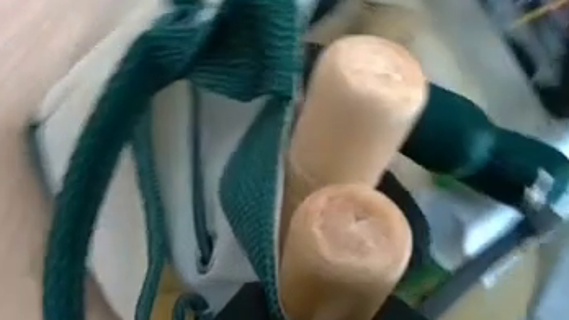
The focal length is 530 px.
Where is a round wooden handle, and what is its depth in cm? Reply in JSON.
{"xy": [342, 258], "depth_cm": 7.5}
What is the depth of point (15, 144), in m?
0.215
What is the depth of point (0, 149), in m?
0.210
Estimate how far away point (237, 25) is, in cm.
9.8
